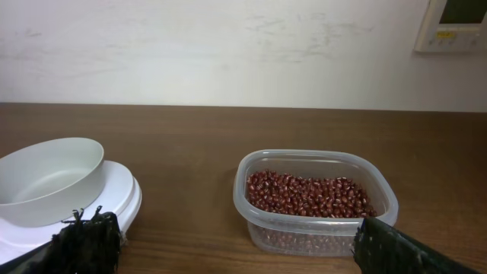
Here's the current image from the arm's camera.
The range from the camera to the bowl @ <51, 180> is 0.32 metres.
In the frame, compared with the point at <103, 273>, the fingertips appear higher.
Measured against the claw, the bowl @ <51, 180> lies left.
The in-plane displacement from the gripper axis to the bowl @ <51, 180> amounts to 0.25 metres to the left and 0.11 metres down.
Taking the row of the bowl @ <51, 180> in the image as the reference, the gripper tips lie below it.
